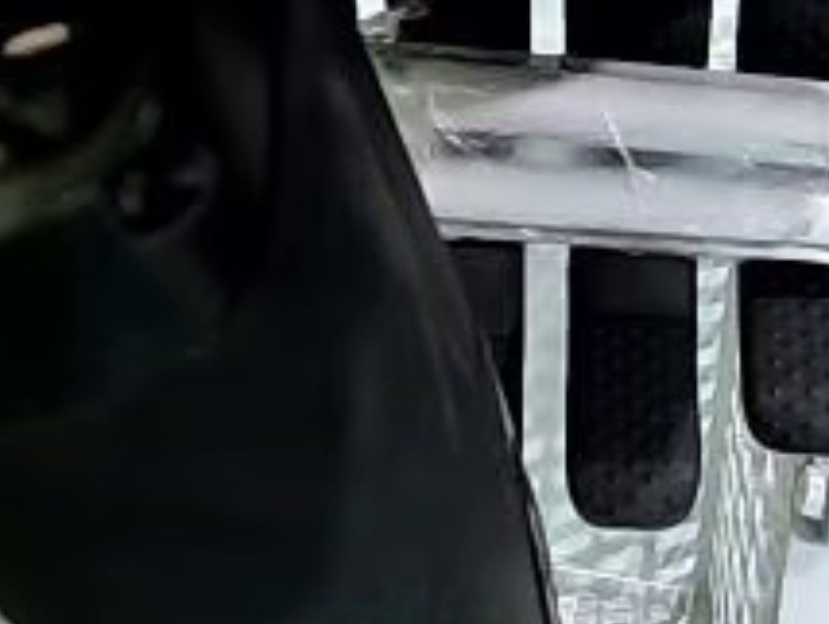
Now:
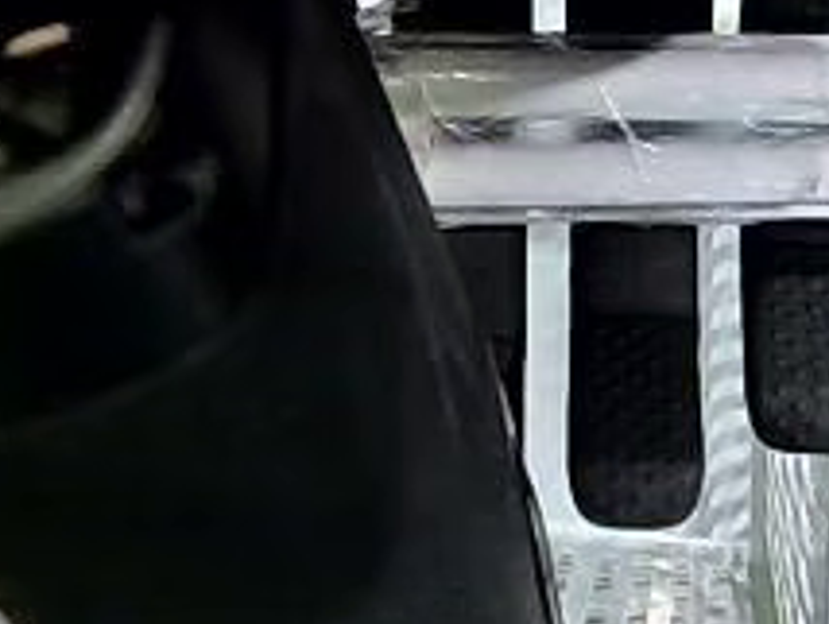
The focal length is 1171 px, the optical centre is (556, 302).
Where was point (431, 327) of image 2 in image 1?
on the gripper
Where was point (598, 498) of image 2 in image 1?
on the gripper
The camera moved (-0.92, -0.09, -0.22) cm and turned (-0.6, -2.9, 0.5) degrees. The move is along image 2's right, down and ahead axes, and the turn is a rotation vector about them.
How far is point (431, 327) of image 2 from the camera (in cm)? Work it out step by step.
In image 1: it moves with the camera, so can't triangulate
Estimated depth ≈ 6.7 cm
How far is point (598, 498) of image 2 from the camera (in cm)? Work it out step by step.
In image 1: it moves with the camera, so can't triangulate
Estimated depth ≈ 13.3 cm
